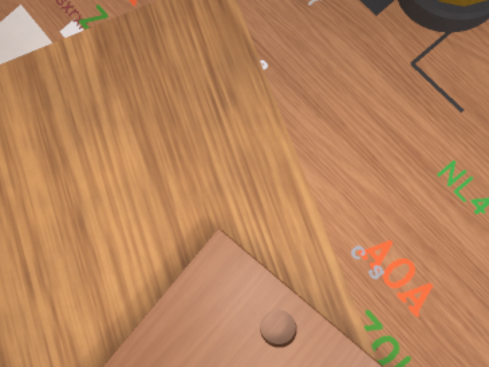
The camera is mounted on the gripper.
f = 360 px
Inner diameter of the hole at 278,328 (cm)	3 cm
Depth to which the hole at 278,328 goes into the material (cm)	1 cm
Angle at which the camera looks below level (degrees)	79°
